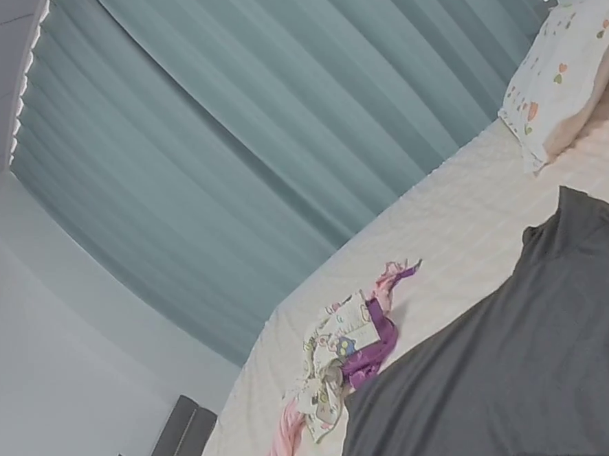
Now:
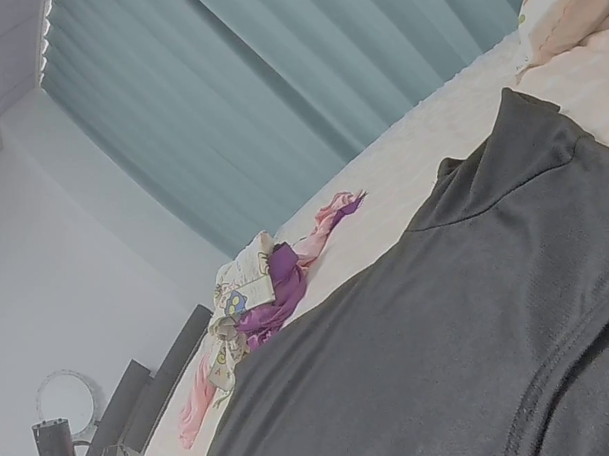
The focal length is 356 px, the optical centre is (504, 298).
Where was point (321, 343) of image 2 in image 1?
[473, 342]
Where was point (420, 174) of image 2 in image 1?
[484, 239]
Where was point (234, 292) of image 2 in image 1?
[341, 337]
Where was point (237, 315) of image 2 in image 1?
[346, 356]
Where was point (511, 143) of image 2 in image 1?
[575, 215]
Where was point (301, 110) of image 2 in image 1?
[289, 198]
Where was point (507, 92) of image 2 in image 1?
[564, 188]
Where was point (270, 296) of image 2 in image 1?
[376, 337]
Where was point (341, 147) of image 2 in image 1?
[332, 235]
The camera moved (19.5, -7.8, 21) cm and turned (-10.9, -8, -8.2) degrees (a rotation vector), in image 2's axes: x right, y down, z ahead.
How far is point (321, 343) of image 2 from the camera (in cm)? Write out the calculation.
Same point in image 1: (473, 342)
Lens distortion: too large to triangulate
Estimated depth ≈ 30.7 cm
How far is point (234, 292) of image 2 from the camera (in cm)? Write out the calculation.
Same point in image 1: (341, 337)
Lens distortion: too large to triangulate
Estimated depth ≈ 46.1 cm
